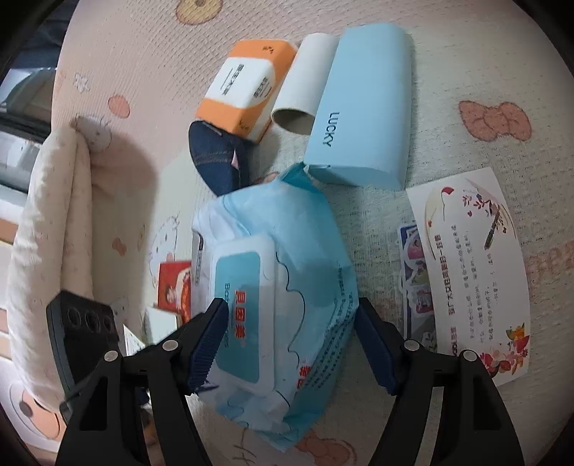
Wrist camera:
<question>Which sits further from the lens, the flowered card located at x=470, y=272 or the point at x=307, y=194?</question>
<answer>The point at x=307, y=194.</answer>
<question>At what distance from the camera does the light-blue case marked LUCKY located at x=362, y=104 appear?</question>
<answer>0.097 meters.</answer>
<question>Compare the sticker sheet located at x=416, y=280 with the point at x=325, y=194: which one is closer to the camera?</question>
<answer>The sticker sheet located at x=416, y=280.</answer>
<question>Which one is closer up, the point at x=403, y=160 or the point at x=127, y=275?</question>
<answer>The point at x=403, y=160.</answer>
